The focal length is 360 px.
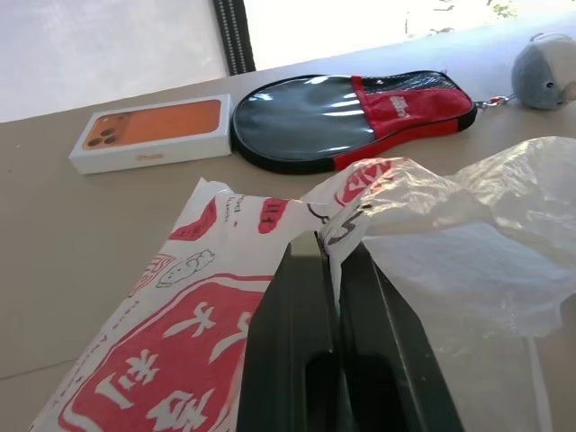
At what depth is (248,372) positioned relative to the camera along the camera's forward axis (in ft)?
0.197

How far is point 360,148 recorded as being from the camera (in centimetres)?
36.0

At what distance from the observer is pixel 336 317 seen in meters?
0.065

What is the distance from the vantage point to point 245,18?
2.650 feet

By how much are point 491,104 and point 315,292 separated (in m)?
0.430

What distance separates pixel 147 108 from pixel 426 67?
0.372m

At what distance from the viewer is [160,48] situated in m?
0.739

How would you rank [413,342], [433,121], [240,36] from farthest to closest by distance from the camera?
[240,36]
[433,121]
[413,342]

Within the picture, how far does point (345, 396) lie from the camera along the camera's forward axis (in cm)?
6.3

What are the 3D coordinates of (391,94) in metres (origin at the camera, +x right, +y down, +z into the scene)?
(0.124, -0.145, 0.412)

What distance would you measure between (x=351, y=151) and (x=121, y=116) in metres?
0.296

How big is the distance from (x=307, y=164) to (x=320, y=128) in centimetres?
6.0

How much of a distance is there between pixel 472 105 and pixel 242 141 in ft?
0.821

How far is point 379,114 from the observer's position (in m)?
0.391

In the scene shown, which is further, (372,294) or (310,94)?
(310,94)

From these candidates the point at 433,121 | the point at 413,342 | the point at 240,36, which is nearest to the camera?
the point at 413,342

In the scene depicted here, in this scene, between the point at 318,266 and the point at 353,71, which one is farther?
the point at 353,71

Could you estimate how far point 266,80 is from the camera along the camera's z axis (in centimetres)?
49.5

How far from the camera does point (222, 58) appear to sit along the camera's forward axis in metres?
0.825

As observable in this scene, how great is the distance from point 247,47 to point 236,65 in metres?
0.049

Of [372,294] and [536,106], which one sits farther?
[536,106]

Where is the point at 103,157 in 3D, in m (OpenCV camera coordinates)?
(-0.205, -0.069, 0.396)

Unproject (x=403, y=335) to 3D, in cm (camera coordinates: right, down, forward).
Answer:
(2.0, 2.0, 6.1)
